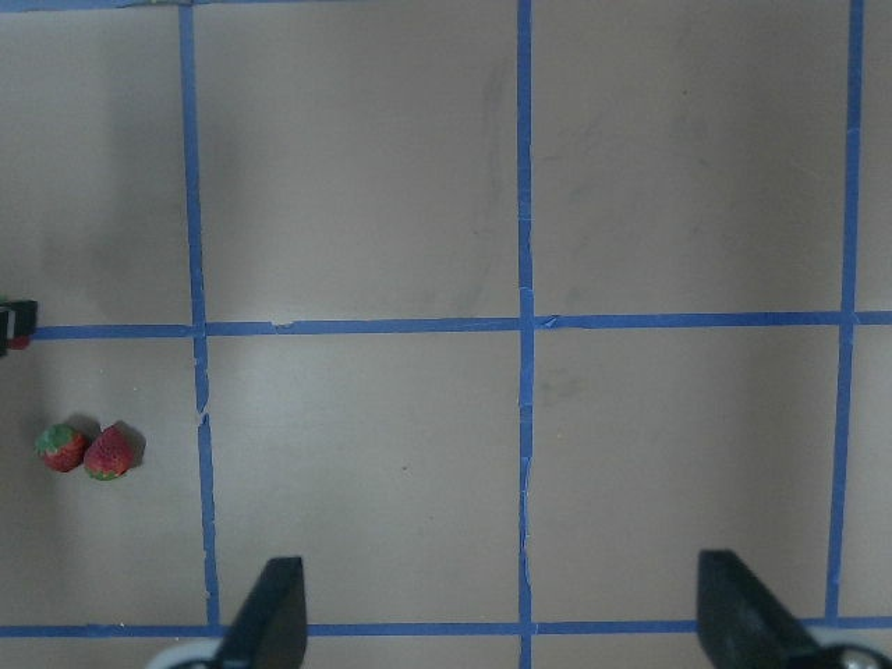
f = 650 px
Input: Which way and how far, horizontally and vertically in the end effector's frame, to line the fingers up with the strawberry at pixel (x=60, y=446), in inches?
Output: You'd move 11.5 inches left and 2.1 inches down.
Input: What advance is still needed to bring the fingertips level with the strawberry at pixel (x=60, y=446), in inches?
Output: 11.6 inches or so.
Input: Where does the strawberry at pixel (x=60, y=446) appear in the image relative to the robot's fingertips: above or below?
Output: In the image, the strawberry at pixel (x=60, y=446) is above the robot's fingertips.
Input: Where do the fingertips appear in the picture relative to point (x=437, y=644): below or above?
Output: The fingertips appear above point (x=437, y=644) in the picture.
